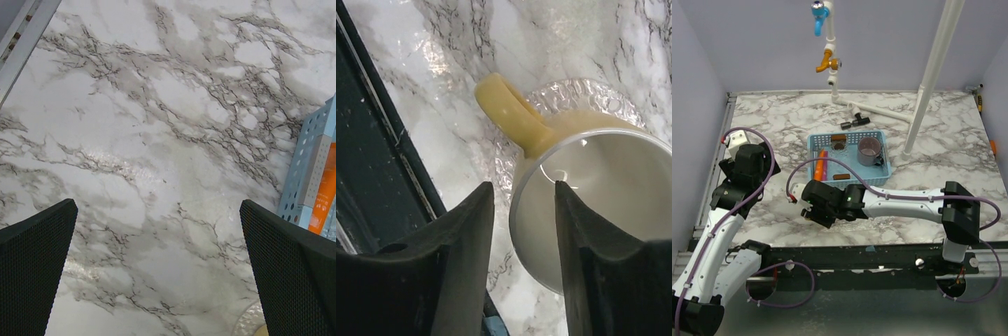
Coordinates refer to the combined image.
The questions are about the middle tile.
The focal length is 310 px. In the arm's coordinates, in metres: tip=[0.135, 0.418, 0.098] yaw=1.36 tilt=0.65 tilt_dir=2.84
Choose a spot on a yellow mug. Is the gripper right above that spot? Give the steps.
Yellow mug: pixel (628, 186)
Spot straight below the gripper: (524, 189)
Offset right in the picture ≈ 0.064 m
Offset up in the picture ≈ -0.012 m
Picture right, in the arm's axes = (cos(yaw), sin(yaw)) = (cos(1.36), sin(1.36)) = (0.209, 0.978)
Picture up, in the arm's axes = (-sin(yaw), cos(yaw)) = (-0.978, 0.209)
Move = offset right * picture right + offset up * picture up = 0.064 * (0.209, 0.978) + (-0.012) * (-0.978, 0.209) = (0.025, 0.060) m
Goal = tip + move = (0.135, 0.418) + (0.025, 0.060) = (0.160, 0.478) m
Length of the move = sqrt(0.025^2 + 0.060^2) = 0.065 m
Lined up (within 0.02 m)? 0.065 >= 0.02, so no
